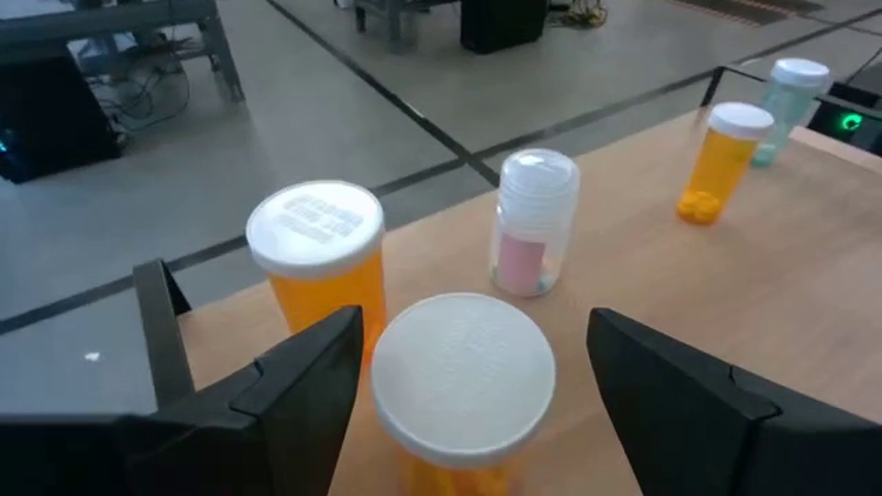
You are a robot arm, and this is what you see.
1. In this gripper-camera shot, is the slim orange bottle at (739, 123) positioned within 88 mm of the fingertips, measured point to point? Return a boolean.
false
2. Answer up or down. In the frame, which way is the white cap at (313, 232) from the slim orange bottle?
down
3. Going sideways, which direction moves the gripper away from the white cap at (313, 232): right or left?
right
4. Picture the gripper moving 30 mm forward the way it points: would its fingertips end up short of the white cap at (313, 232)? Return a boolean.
true
